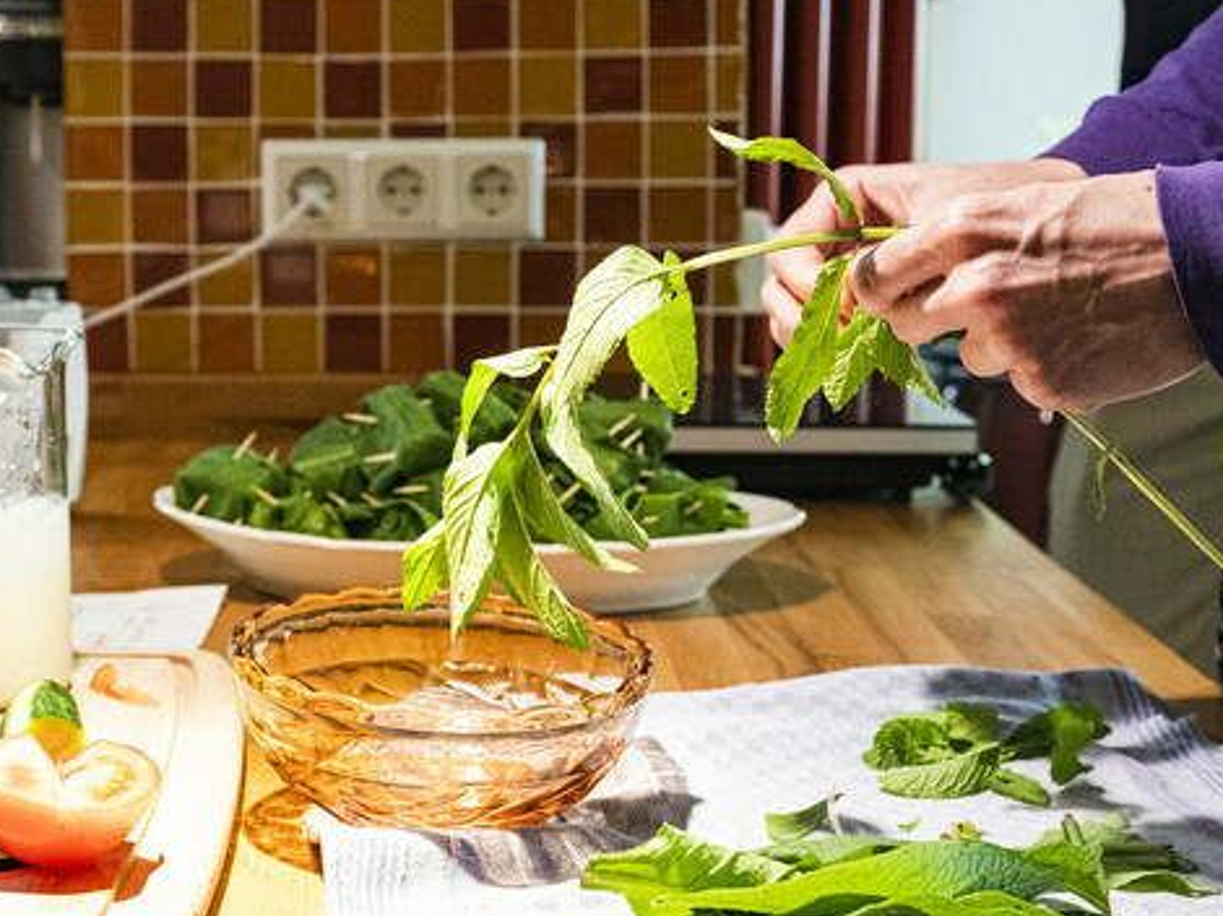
Input: Can you measure the amber glass bowl @ column 435, row 706 to the white bowl with greens @ column 402, row 498?
(a) 0.20 meters
(b) 0.62 meters
(c) 0.35 meters
(d) 0.11 meters
Output: c
Input: Of the amber glass bowl @ column 435, row 706 and the white bowl with greens @ column 402, row 498, which is a longer way from the camera?
(a) the white bowl with greens
(b) the amber glass bowl
Output: a
Input: Estimate the physical length of the white bowl with greens @ column 402, row 498 from the picture.
(a) 0.56 meters
(b) 0.33 meters
(c) 0.20 meters
Output: b
Input: So how long's the amber glass bowl @ column 435, row 706?
(a) 0.15 meters
(b) 0.44 meters
(c) 0.22 meters
(d) 0.31 meters
Output: a
